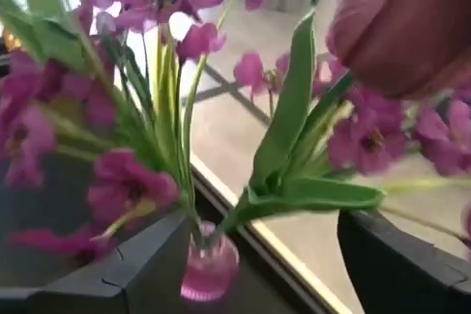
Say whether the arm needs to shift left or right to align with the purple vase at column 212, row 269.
left

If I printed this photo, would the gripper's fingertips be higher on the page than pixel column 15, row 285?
yes

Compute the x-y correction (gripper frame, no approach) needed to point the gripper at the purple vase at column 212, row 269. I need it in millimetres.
35 mm to the left, 110 mm down

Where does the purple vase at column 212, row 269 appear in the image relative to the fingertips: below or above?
below

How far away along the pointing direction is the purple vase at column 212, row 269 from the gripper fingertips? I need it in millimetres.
approx. 118 mm

